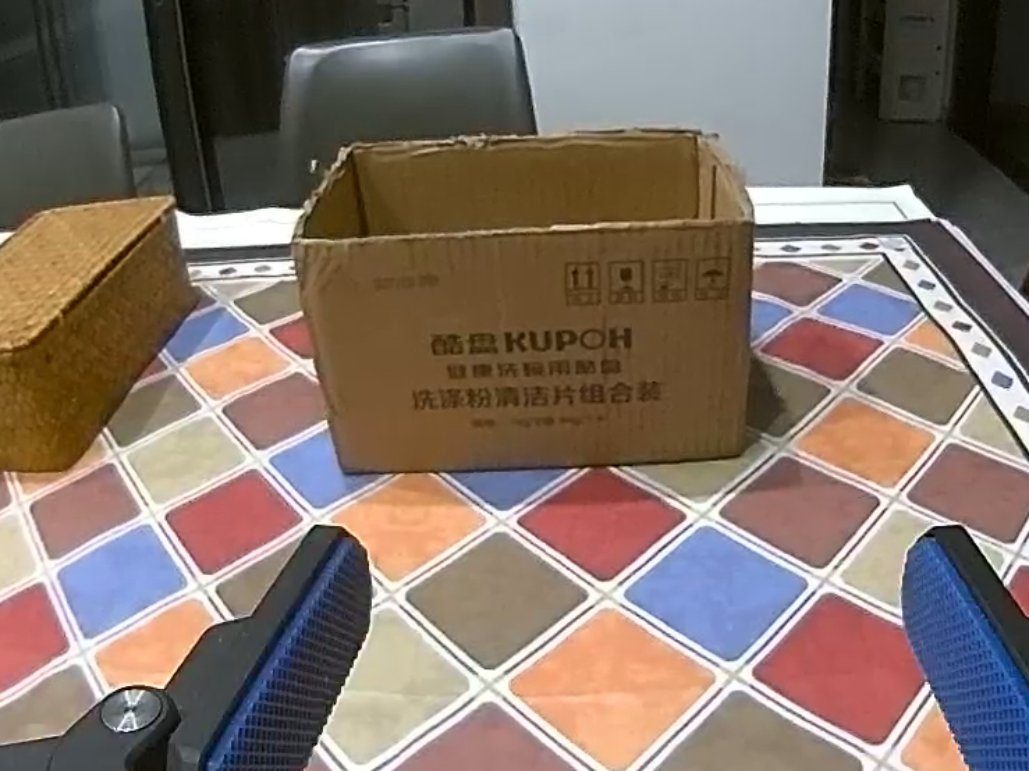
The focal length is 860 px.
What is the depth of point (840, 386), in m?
0.552
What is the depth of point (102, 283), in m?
0.515
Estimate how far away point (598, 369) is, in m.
0.447
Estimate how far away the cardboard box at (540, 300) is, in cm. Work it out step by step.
Actual span ≈ 22.7 cm
Endpoints: (306, 310), (750, 292)
Span in the image = √((750 − 306)² + (310 − 292)²) = 444 px
Depth = focal length × actual span / span in the image = 860 × 22.7 / 444 = 44.0 cm
